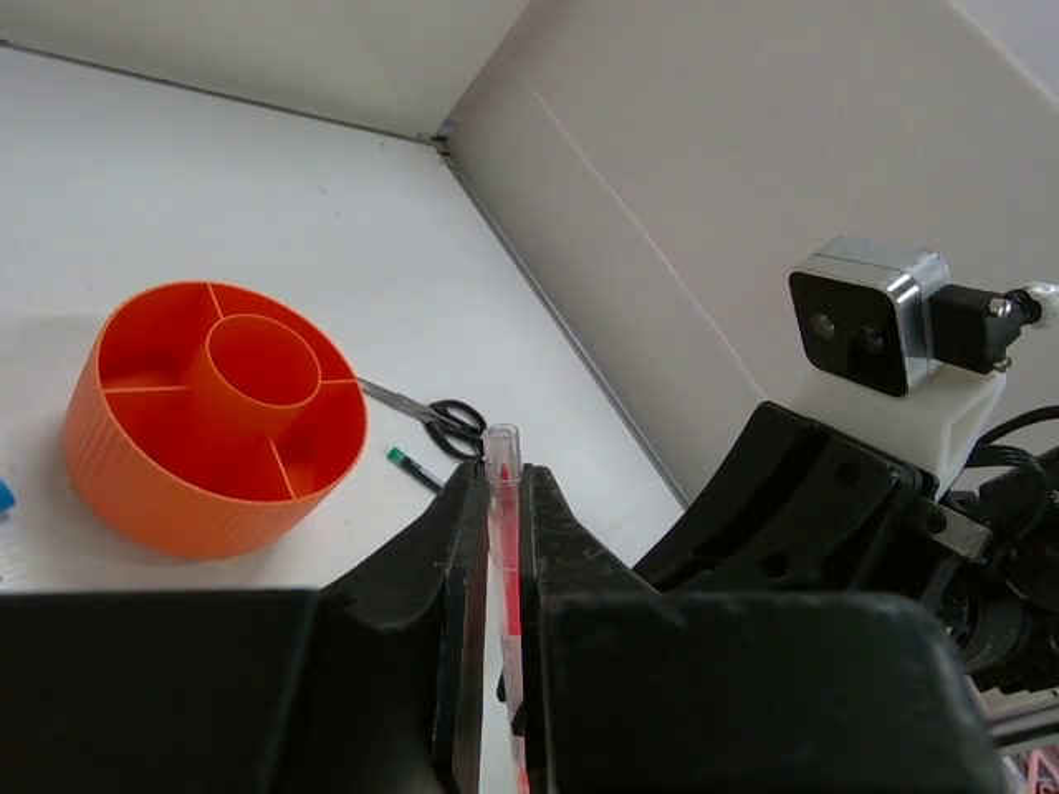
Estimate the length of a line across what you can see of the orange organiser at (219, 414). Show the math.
True size ~ 15.9 cm
Edge pixels: (153, 547), (275, 301)
Apparent size = sqrt((275 - 153)**2 + (547 - 301)**2) = 275 px
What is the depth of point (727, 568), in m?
0.181
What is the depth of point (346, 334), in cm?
57.3
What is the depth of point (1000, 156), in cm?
62.7
